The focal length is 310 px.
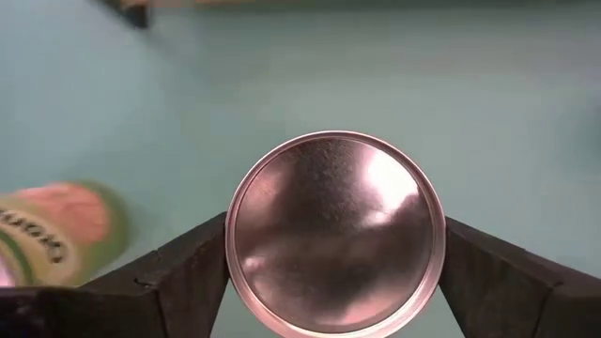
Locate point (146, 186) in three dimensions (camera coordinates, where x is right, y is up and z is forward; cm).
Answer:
(-11.1, -1.0, 21.6)

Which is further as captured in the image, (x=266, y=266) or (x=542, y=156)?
(x=542, y=156)

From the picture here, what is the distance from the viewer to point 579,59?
244 millimetres

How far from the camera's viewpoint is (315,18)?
0.700 ft

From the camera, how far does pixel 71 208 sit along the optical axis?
172 mm

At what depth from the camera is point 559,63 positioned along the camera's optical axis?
242 mm

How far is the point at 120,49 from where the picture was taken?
20.2 centimetres

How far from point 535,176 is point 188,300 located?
0.946 ft

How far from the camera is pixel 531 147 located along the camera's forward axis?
24.9cm

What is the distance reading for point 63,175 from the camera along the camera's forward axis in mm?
208

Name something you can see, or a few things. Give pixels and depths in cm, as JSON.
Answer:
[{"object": "can", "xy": [334, 233], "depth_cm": 9.6}]

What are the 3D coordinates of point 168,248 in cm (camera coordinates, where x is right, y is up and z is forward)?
(-3.3, -1.9, 7.5)

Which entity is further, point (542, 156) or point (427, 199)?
point (542, 156)

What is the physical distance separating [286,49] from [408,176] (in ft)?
0.502

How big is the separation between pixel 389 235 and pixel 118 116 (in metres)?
0.198

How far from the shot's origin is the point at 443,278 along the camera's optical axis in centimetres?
9.2

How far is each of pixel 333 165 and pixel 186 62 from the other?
0.159 metres

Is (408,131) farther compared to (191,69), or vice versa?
(408,131)
